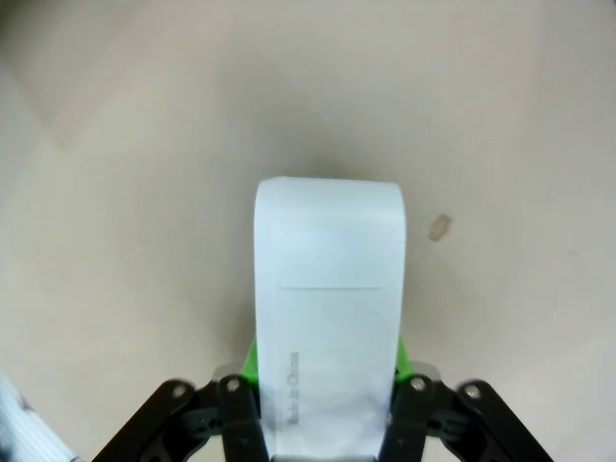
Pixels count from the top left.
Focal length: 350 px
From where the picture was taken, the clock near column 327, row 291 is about 100 millimetres away.
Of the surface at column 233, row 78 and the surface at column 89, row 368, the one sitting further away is the surface at column 89, row 368.
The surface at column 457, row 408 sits 89 millimetres from the camera.
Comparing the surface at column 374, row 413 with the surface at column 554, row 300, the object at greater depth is the surface at column 554, row 300.
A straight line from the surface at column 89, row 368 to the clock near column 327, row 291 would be 218 millimetres long.
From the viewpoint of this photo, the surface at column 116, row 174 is 190 millimetres away.
